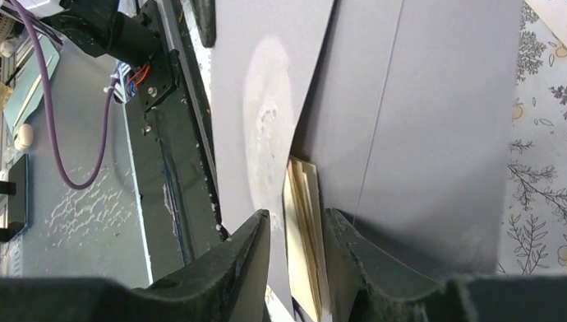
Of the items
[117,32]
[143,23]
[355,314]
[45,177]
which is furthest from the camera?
[45,177]

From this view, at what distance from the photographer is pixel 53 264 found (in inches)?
23.11

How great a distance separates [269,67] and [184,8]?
1.578 feet

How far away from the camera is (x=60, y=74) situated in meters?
0.76

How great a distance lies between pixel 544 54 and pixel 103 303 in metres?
0.32

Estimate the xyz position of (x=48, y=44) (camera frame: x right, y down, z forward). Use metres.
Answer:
(-0.525, -0.258, 0.818)

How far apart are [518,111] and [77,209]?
2.023 ft

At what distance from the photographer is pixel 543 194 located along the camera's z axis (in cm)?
23.7

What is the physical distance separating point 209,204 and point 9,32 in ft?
2.89

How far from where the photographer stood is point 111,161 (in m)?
0.56

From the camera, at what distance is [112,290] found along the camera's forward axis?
0.03 metres

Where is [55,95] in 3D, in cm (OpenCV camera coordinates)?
(-46.5, -13.4, 74.6)

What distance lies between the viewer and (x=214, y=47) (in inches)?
6.79

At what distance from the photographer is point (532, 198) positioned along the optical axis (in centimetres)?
24.1

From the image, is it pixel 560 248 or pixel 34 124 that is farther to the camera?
pixel 34 124

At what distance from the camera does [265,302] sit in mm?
343

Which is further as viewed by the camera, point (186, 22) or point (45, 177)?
point (45, 177)

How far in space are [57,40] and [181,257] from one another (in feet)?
2.08

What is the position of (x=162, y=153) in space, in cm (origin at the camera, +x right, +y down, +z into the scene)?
(-16.3, -1.0, 48.8)

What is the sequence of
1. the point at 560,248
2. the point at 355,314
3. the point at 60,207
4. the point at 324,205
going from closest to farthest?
the point at 355,314 → the point at 324,205 → the point at 560,248 → the point at 60,207

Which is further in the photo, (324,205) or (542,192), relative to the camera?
(542,192)

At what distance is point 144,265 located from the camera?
18.00 inches

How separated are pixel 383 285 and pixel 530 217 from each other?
22.7cm
